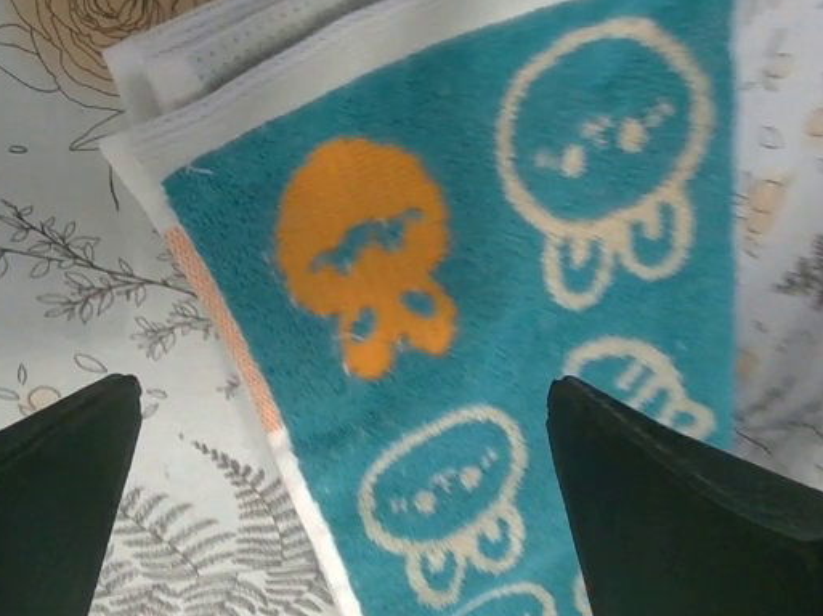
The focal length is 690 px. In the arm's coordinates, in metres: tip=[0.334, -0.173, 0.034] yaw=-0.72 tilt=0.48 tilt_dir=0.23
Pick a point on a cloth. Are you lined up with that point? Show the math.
Cloth: pixel (414, 286)
Where the gripper would land: (319, 345)
Error right in the image ~ 0.023 m
Error up in the image ~ 0.013 m
Image right, in the arm's axes = (cos(yaw), sin(yaw)) = (cos(-0.72), sin(-0.72)) = (0.752, -0.659)
Image up, in the arm's axes = (-sin(yaw), cos(yaw)) = (0.659, 0.752)
Move = error right * image right + error up * image up = 0.023 * (0.752, -0.659) + 0.013 * (0.659, 0.752) = (0.026, -0.005) m
Goal = tip + move = (0.334, -0.173) + (0.026, -0.005) = (0.360, -0.178) m
Distance to move = sqrt(0.026**2 + (-0.005)**2) = 0.026 m
Lined up (within 0.02 m)? 0.026 >= 0.02, so no
